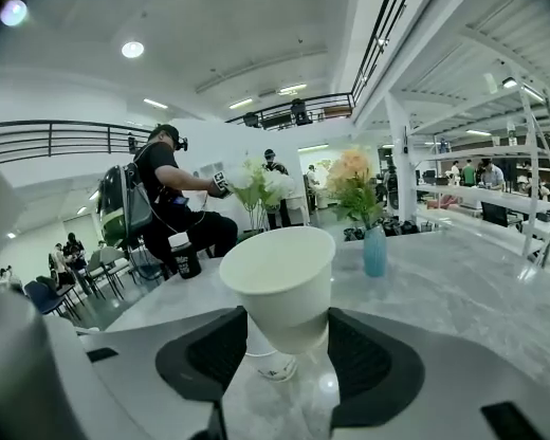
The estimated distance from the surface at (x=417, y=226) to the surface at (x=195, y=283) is 286.7 cm.
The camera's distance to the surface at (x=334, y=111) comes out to 422.1 cm.
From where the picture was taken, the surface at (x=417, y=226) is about 194.1 cm away.
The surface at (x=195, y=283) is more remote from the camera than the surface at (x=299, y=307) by 40.8 cm.
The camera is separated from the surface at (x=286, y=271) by 7.4 cm.
